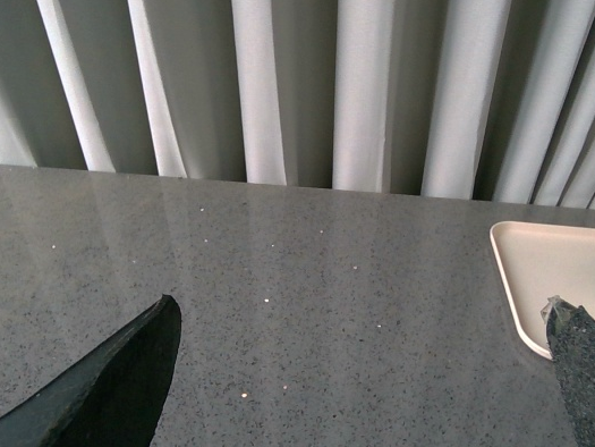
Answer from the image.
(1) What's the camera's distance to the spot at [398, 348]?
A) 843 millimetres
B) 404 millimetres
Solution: B)
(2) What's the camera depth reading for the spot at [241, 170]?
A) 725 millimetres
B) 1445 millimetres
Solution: A)
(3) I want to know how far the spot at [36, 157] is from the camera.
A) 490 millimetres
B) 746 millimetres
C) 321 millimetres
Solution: B)
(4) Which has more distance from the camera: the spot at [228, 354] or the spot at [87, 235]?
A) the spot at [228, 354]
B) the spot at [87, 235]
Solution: B)
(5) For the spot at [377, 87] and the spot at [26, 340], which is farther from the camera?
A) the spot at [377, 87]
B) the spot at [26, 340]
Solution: A)
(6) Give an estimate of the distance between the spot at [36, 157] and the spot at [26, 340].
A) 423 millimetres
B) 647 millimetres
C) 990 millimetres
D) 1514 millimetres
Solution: A)
